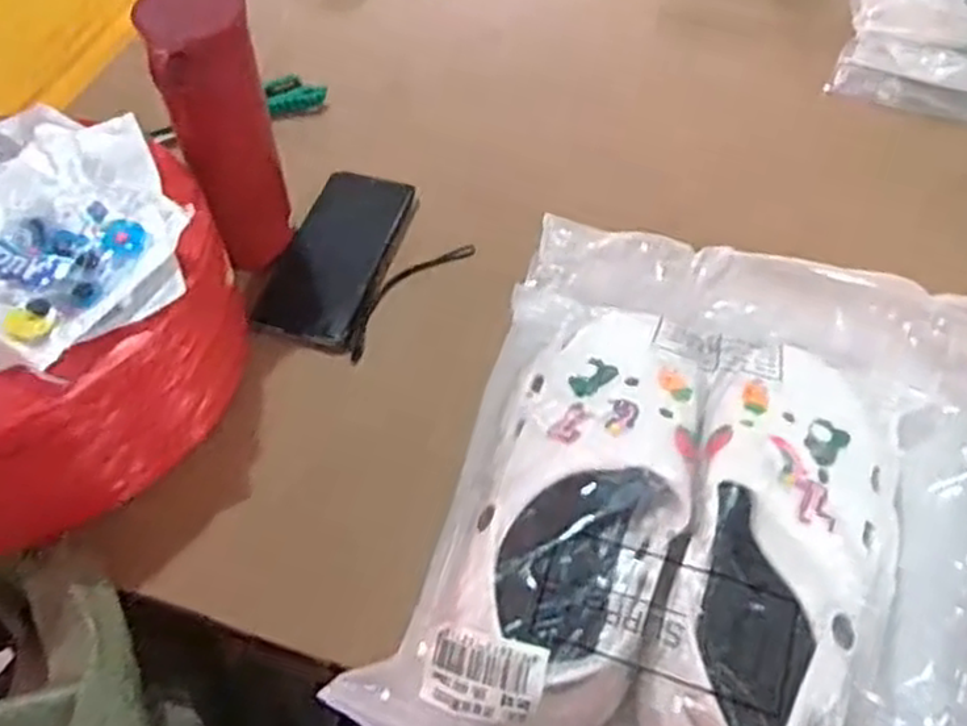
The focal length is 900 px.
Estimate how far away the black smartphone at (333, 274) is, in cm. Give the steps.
Edge pixels: (370, 177), (295, 343)
Physical span across the line of sight: about 14.0 cm
Apparent span = sqrt((370 - 295)^2 + (343 - 177)^2) = 182 px
Distance = focal length * physical span / apparent span = 900 * 14.0 / 182 = 69.2 cm
